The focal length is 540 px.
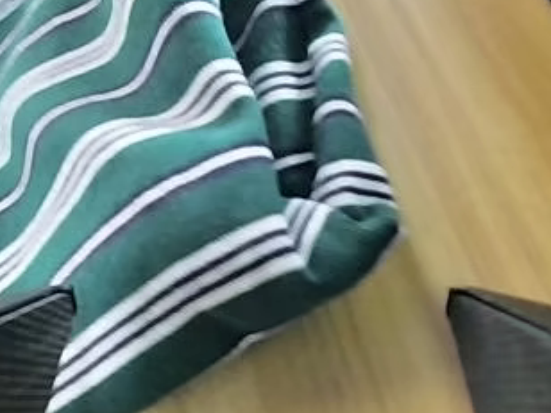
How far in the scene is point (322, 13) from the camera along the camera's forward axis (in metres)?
0.128

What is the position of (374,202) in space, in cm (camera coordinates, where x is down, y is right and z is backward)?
(-0.1, 1.9, -10.2)

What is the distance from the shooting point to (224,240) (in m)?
0.100

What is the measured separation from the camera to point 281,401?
4.04 inches

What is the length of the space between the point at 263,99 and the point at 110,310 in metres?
0.056

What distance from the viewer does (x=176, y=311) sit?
103 mm

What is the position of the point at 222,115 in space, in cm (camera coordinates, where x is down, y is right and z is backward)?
(-1.8, -1.1, -11.1)

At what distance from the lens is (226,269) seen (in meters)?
0.100

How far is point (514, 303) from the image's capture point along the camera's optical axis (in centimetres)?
7.7

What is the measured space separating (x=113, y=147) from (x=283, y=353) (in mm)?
56

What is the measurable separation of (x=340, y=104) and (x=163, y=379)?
0.220 ft

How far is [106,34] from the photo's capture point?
134 mm

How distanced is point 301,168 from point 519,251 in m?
0.044

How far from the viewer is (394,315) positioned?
0.332 feet

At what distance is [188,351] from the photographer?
0.105m

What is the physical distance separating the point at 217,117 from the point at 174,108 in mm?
11

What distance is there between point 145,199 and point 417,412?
2.52 inches

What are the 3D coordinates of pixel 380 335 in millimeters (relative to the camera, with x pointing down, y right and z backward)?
(24, 20, -101)
